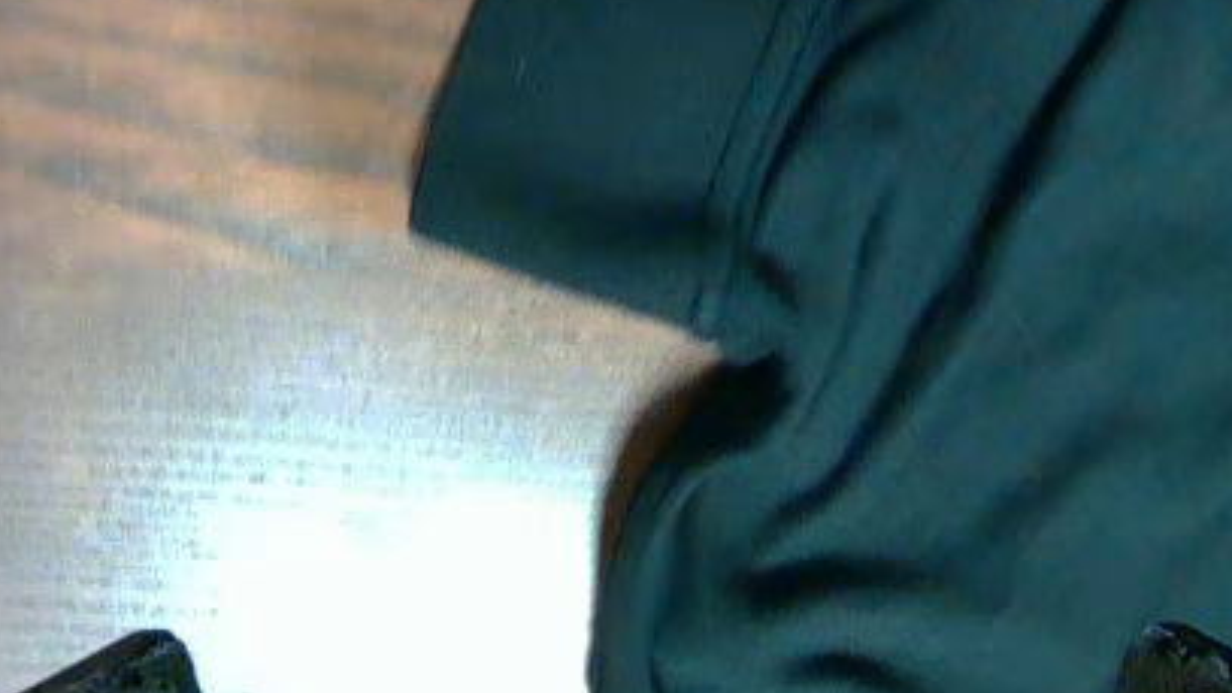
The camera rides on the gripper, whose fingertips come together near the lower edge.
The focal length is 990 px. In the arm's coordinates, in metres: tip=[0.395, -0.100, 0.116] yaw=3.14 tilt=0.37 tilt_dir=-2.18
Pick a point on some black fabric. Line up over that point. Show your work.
Black fabric: at (1060, 101)
Where the gripper would land: (533, 401)
Error right in the image ~ 0.122 m
Error up in the image ~ 0.066 m
Image right, in the arm's axes = (cos(yaw), sin(yaw)) = (cos(3.14), sin(3.14)) = (-1.000, 0.002)
Image up, in the arm's axes = (-sin(yaw), cos(yaw)) = (-0.002, -1.000)
Move = error right * image right + error up * image up = 0.122 * (-1.000, 0.002) + 0.066 * (-0.002, -1.000) = (-0.122, -0.066) m
New position = tip + move = (0.395, -0.100) + (-0.122, -0.066) = (0.273, -0.166) m
Distance to move = sqrt((-0.122)**2 + (-0.066)**2) = 0.139 m
Lined up to begin with (within 0.02 m)? 0.139 >= 0.02, so no
